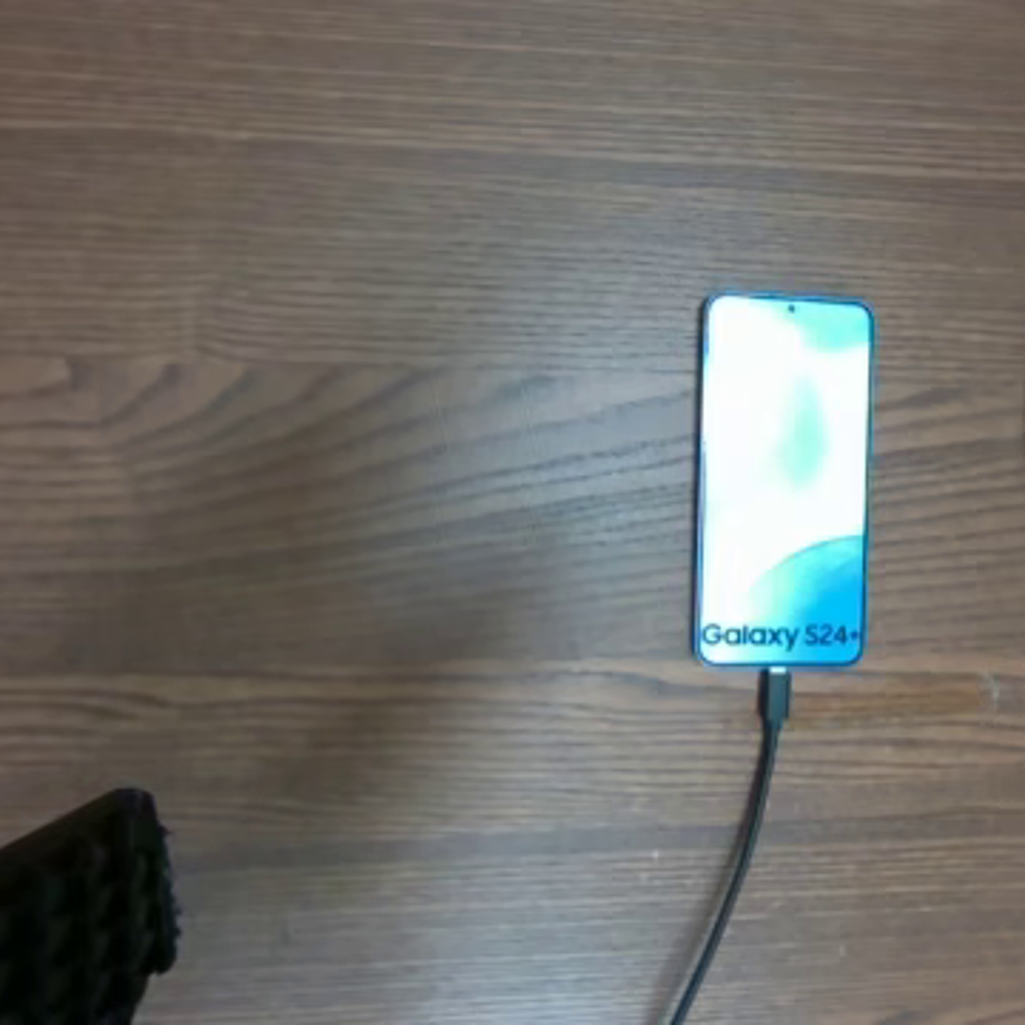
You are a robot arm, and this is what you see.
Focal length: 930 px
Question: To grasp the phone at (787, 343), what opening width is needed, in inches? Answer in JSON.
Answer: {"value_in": 2.9}

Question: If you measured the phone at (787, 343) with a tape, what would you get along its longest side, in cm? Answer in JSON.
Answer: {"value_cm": 15.6}

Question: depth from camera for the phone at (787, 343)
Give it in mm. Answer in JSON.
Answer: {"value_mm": 394}

